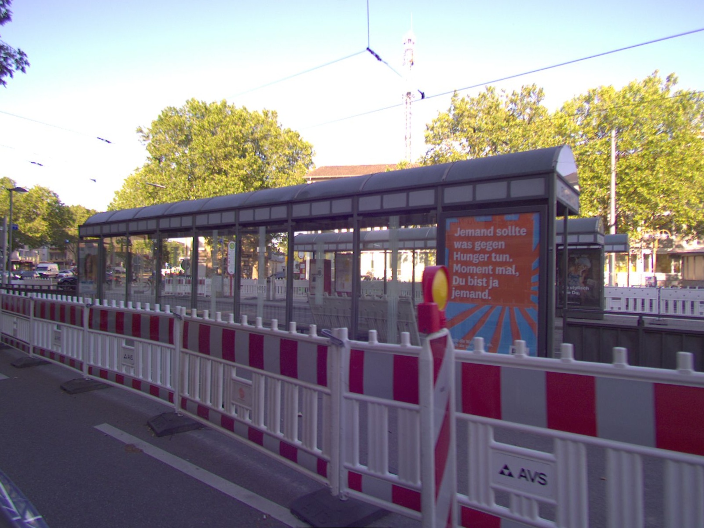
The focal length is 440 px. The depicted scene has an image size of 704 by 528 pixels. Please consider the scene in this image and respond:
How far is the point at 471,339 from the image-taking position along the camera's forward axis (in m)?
10.6

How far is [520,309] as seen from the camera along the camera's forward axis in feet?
16.8

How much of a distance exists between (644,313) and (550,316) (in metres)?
10.8

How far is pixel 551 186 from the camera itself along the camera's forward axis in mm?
4960

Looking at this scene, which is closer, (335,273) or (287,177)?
(335,273)

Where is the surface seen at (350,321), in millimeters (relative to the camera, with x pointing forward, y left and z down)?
(7253, 32, 929)

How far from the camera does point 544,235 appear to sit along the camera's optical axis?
4.95 meters

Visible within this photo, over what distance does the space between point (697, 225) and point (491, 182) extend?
42865 millimetres

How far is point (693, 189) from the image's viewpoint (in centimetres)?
3866

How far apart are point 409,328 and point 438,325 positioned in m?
0.80

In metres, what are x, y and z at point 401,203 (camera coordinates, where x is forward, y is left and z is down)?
(6.12, -0.68, -0.82)

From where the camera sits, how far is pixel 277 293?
875 inches

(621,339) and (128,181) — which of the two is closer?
(621,339)

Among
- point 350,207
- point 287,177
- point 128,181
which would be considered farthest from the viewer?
point 128,181

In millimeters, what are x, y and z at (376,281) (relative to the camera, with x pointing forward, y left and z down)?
(18718, -1029, 719)

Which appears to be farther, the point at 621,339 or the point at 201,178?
the point at 201,178

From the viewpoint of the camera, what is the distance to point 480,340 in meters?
10.5

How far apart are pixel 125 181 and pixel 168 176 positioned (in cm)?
3439

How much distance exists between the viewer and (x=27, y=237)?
74905 millimetres

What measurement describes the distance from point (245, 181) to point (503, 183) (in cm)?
5294

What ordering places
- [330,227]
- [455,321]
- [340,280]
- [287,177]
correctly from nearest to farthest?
[455,321], [330,227], [340,280], [287,177]

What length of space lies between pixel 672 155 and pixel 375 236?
27662 mm

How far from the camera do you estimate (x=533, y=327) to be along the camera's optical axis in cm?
503
